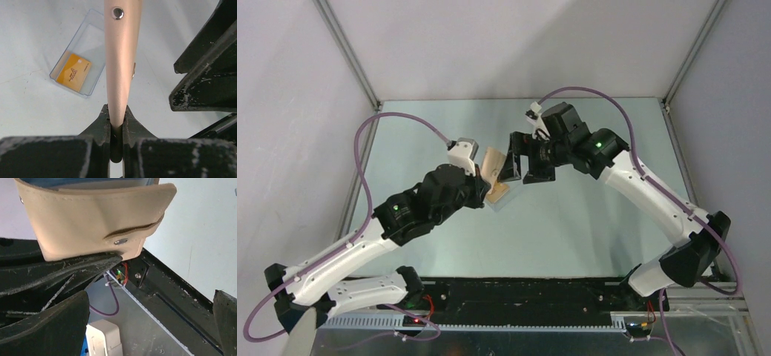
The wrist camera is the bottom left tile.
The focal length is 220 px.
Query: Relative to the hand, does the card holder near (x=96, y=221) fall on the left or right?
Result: left
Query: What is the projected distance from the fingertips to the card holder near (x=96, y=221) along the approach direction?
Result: 0.02 m
